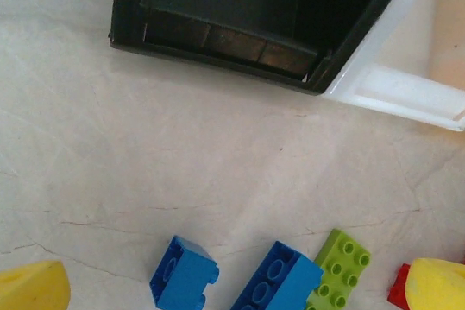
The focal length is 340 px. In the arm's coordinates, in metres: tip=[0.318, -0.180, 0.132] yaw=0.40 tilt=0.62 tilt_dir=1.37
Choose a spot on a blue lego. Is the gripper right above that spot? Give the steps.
Blue lego: at (185, 268)
Spot straight below the gripper: (163, 218)
Offset right in the image ~ 0.006 m
Offset up in the image ~ -0.022 m
Image right, in the arm's axes = (cos(yaw), sin(yaw)) = (cos(0.40), sin(0.40)) = (0.921, 0.389)
Image up, in the arm's axes = (-sin(yaw), cos(yaw)) = (-0.389, 0.921)
Move = offset right * image right + offset up * image up = 0.006 * (0.921, 0.389) + (-0.022) * (-0.389, 0.921) = (0.014, -0.018) m
Target = tip + move = (0.318, -0.180) + (0.014, -0.018) = (0.332, -0.198) m
Length of the move = sqrt(0.014**2 + (-0.018)**2) = 0.023 m
Lined up (within 0.02 m)? 0.023 >= 0.02, so no
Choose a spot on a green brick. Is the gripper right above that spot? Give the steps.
Green brick: at (343, 258)
Spot straight below the gripper: (163, 218)
Offset right in the image ~ 0.120 m
Offset up in the image ~ -0.033 m
Image right, in the arm's axes = (cos(yaw), sin(yaw)) = (cos(0.40), sin(0.40)) = (0.921, 0.389)
Image up, in the arm's axes = (-sin(yaw), cos(yaw)) = (-0.389, 0.921)
Move = offset right * image right + offset up * image up = 0.120 * (0.921, 0.389) + (-0.033) * (-0.389, 0.921) = (0.123, 0.016) m
Target = tip + move = (0.318, -0.180) + (0.123, 0.016) = (0.441, -0.164) m
Length of the move = sqrt(0.123**2 + 0.016**2) = 0.124 m
Lined up (within 0.02 m)? 0.124 >= 0.02, so no
